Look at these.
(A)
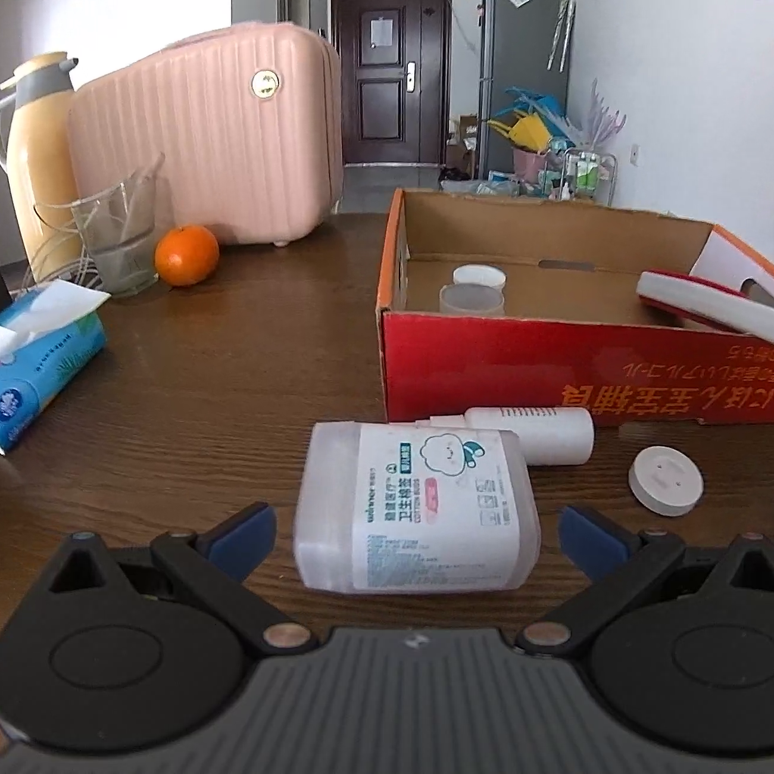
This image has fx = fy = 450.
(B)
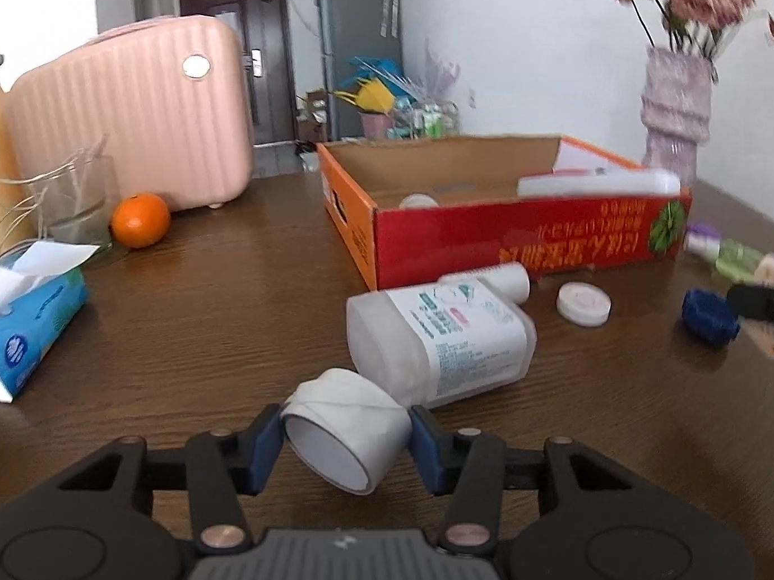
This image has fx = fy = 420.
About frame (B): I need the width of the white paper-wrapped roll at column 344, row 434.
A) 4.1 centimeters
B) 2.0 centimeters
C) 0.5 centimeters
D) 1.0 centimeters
A)
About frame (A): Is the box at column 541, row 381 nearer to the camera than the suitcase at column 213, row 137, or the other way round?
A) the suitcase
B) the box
B)
